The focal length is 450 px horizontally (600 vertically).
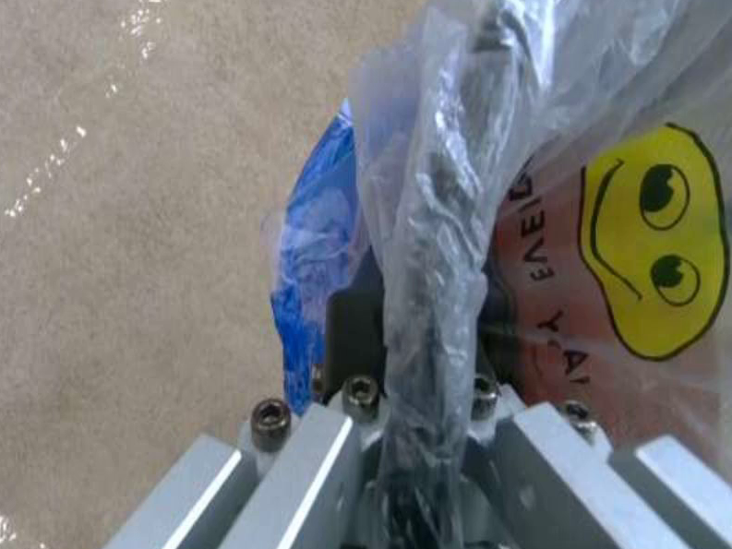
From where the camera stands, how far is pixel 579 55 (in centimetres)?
11.0

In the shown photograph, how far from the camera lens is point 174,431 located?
37.6cm

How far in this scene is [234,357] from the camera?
0.410 m

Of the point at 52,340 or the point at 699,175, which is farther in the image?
the point at 52,340

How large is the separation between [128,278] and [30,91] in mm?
167

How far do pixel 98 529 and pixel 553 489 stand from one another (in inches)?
14.83

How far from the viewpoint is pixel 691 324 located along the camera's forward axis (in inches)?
7.58

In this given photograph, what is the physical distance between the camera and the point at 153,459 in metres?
0.365

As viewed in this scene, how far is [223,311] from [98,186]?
145 mm

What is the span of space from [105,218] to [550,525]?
42.8 cm

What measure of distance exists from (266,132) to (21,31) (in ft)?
0.792

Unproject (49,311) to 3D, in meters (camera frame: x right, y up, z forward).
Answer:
(-0.267, -0.023, 0.367)

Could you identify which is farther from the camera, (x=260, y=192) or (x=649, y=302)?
(x=260, y=192)

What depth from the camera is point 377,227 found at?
12.4cm

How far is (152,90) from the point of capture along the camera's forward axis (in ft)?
1.479

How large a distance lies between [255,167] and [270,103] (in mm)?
64

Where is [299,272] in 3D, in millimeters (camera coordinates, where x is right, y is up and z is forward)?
(-25, 1, 171)

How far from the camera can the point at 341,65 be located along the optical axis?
54.2cm

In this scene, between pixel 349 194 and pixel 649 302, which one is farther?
pixel 649 302

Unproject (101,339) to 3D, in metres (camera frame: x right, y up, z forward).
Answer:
(-0.227, -0.041, 0.376)

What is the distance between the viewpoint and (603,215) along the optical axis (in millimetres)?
198

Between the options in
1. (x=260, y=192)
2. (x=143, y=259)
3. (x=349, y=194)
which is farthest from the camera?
(x=260, y=192)

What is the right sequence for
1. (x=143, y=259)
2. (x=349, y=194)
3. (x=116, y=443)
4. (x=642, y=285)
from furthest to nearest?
1. (x=143, y=259)
2. (x=116, y=443)
3. (x=642, y=285)
4. (x=349, y=194)
